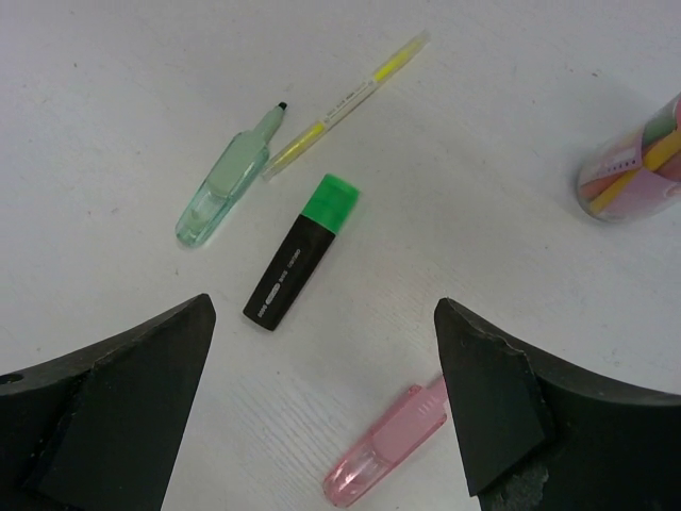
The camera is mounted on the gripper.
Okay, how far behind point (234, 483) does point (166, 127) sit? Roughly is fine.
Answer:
Something like 5 centimetres.
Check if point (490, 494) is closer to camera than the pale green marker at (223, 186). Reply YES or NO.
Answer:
YES.
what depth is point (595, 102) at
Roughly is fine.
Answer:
About 27 centimetres from the camera.
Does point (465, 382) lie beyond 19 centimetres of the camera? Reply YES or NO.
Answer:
NO.
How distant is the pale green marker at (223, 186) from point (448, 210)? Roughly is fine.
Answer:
About 15 centimetres apart.
